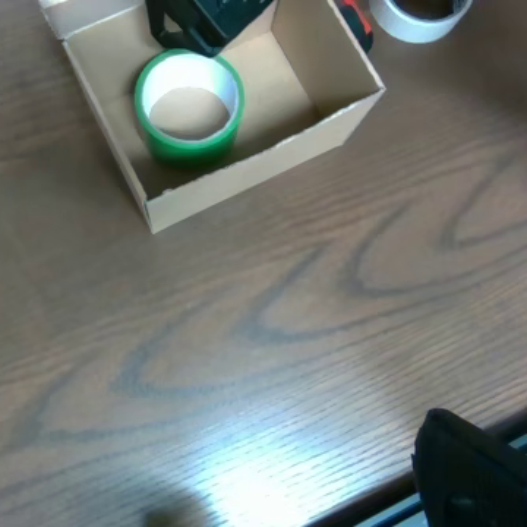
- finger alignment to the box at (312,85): 106 millimetres right, then 29 millimetres up
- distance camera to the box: 421 millimetres
